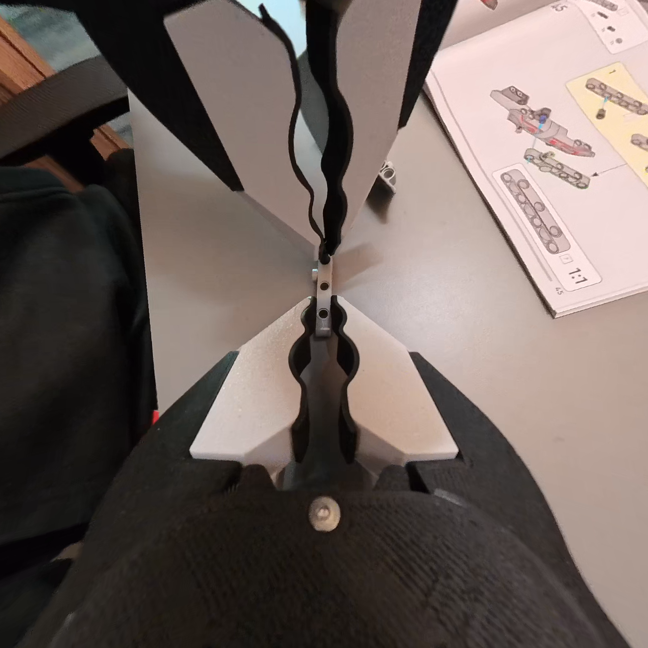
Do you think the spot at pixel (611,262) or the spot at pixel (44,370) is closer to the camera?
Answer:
The spot at pixel (611,262).
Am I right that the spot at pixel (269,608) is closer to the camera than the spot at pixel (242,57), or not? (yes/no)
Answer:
Yes.
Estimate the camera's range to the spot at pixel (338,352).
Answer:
10.9 cm.
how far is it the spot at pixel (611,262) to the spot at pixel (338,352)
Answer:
14.3 cm.
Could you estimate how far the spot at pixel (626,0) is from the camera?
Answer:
16.6 cm.
